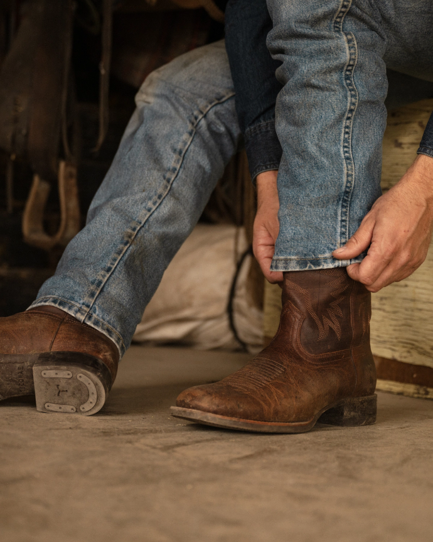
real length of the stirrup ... 19.2 centimetres.
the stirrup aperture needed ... 11.9 centimetres.
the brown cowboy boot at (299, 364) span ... 25.3 centimetres.
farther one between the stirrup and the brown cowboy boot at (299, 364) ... The stirrup.
